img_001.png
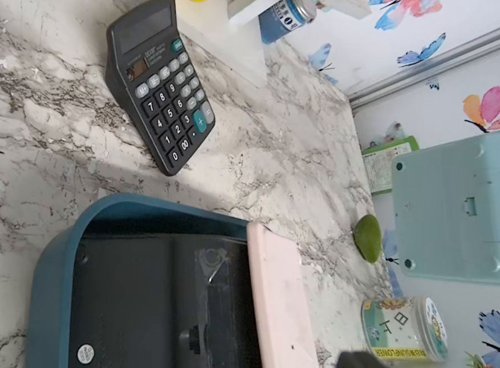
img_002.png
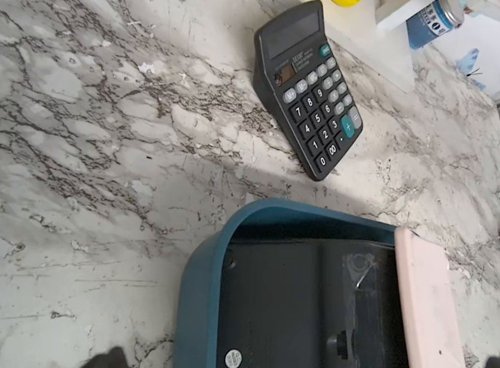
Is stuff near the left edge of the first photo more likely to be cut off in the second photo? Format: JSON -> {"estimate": "no"}
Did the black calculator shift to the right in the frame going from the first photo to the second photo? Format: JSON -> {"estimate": "yes"}
